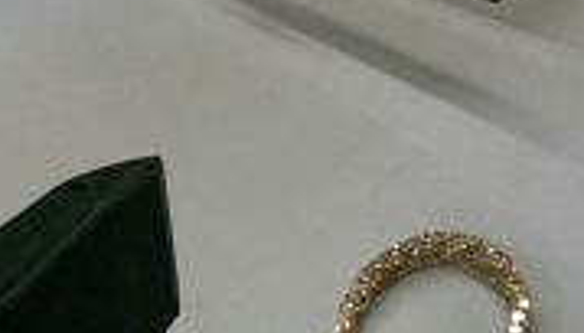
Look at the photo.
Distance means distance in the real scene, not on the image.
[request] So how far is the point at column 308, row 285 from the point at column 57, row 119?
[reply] around 5.7 inches
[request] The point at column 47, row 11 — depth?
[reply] around 14.1 inches
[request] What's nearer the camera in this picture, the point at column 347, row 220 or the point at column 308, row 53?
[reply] the point at column 347, row 220
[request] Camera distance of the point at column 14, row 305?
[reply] around 2.7 inches
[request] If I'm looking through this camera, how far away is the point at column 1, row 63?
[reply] around 13.3 inches
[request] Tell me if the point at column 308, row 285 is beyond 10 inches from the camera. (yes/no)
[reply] no
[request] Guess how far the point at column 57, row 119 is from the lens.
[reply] around 11.3 inches
